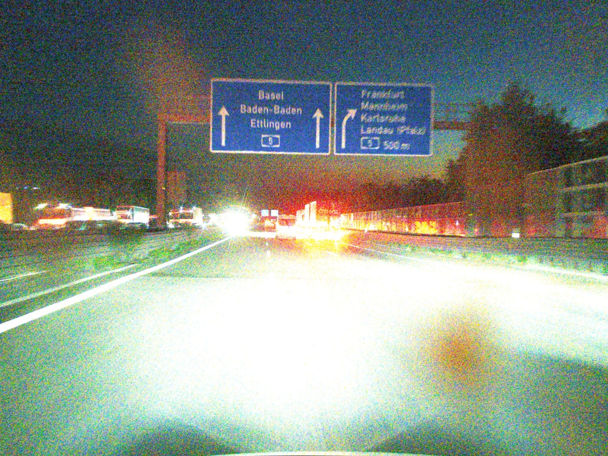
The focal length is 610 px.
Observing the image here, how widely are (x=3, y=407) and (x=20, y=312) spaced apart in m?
5.67

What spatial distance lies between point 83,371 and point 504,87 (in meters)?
41.4

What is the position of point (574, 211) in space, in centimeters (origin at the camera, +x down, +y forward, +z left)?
(-64, 2513, -1103)

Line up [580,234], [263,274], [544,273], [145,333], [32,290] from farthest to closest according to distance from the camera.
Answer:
[580,234]
[544,273]
[263,274]
[32,290]
[145,333]

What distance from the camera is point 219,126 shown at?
117ft

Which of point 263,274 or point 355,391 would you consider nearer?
point 355,391

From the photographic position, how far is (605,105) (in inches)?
1209

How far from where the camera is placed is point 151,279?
16395 mm

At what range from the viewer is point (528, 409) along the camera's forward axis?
16.7ft

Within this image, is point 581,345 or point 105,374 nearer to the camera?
point 105,374

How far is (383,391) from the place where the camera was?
18.3 feet

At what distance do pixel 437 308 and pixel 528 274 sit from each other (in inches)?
403

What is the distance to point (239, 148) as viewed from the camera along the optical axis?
35767 mm

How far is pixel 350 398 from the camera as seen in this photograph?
543 centimetres

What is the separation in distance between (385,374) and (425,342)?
6.36ft

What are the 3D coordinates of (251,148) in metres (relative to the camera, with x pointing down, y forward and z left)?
(-4.42, 35.81, 3.07)

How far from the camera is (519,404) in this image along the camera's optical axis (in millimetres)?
5243

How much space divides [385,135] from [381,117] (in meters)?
0.98

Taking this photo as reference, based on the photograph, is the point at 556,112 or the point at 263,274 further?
the point at 556,112

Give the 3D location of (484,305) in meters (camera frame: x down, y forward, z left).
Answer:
(1.43, 11.88, -3.48)

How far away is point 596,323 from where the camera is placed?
9.72 meters

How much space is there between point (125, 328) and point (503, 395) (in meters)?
5.45

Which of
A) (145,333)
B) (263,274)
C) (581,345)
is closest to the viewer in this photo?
(581,345)
